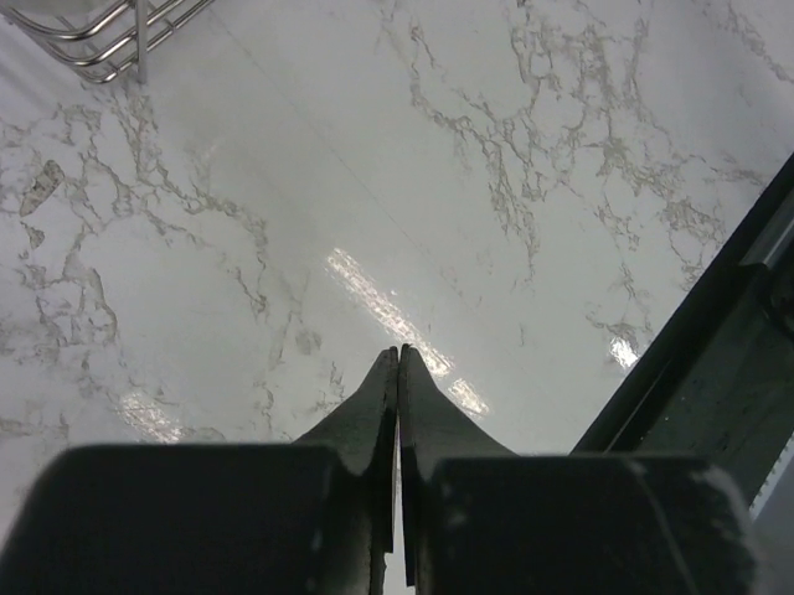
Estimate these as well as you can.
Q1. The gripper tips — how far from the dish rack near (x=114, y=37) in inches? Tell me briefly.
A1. It measures 8.0 inches.

